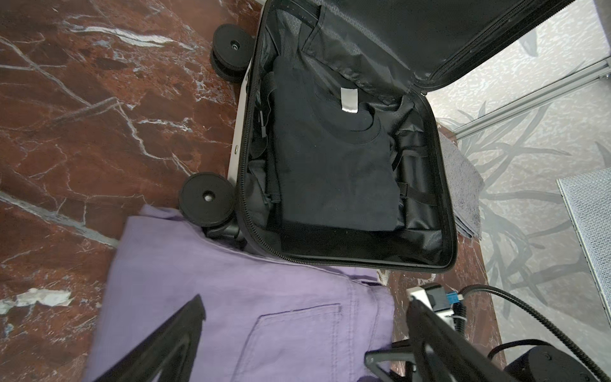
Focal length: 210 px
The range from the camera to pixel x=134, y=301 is 19.7 cm.
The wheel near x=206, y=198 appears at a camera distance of 22.9 cm.
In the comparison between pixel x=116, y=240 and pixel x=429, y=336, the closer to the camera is pixel x=429, y=336.
